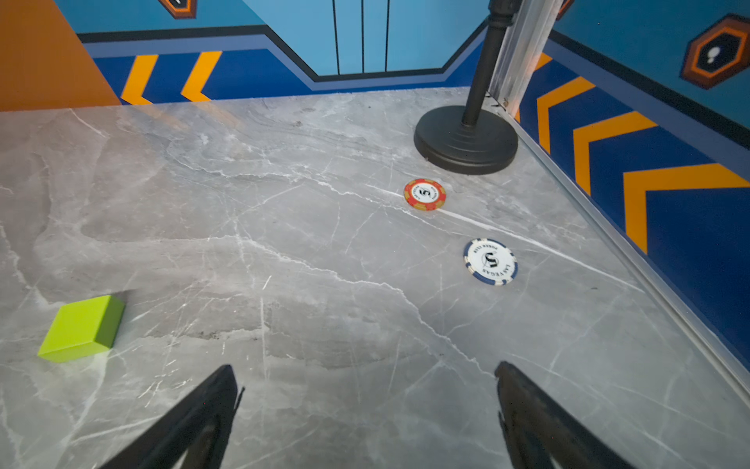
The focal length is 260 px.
Measured against the claw, the blue poker chip at <490, 261> lies right.
Measured sideways from the fingers, the position of the small lime-green cube at <82, 333> is 17.7 centimetres to the left.
Measured at the fingertips, my distance to the red poker chip at <423, 191> is 19.3 centimetres.
The blue poker chip at <490, 261> lies ahead of the gripper tips, along the gripper axis, by 11.4 centimetres.
The small lime-green cube at <82, 333> lies ahead of the gripper tips, along the gripper axis, by 5.4 centimetres.
